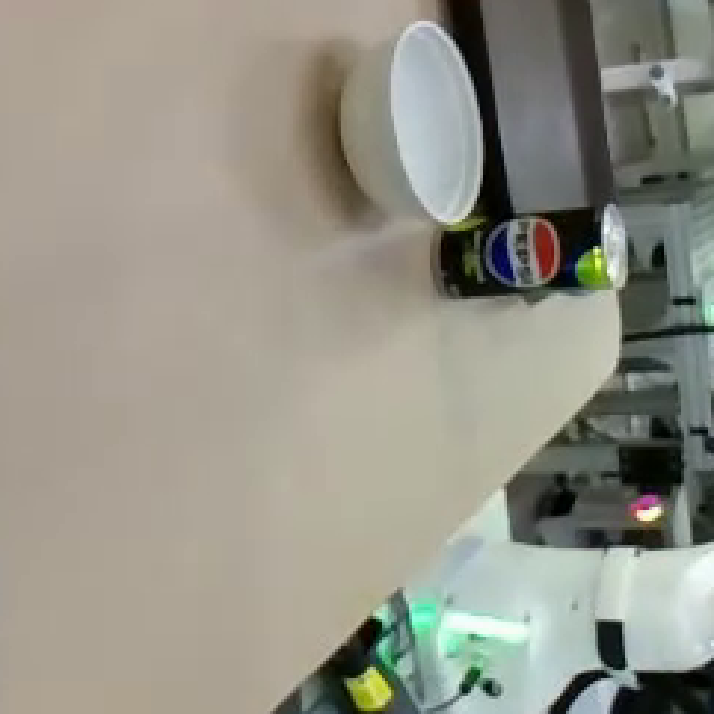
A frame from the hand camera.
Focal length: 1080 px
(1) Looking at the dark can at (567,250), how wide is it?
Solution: 47mm
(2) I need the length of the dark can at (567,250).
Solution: 123mm
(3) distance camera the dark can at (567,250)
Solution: 652mm
